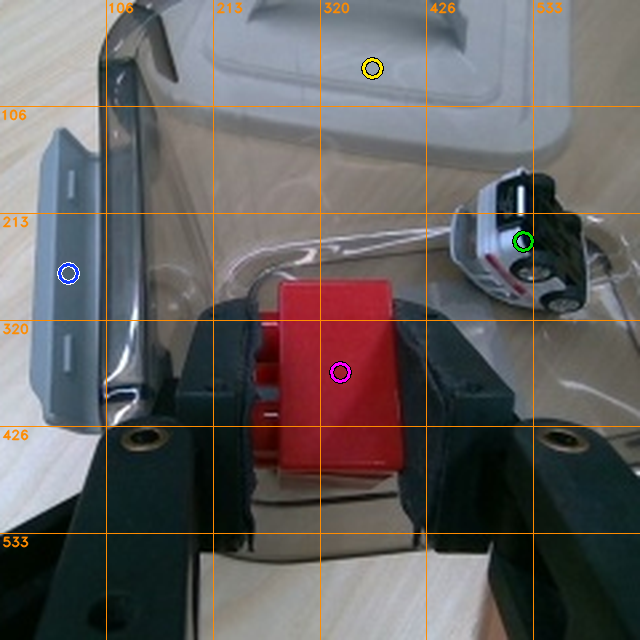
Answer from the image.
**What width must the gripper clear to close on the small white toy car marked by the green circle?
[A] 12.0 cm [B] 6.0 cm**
[B]

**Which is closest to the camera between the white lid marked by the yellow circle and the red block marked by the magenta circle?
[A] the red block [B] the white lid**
[A]

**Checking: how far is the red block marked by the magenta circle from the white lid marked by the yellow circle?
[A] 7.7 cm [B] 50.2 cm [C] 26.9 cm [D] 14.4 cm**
[C]

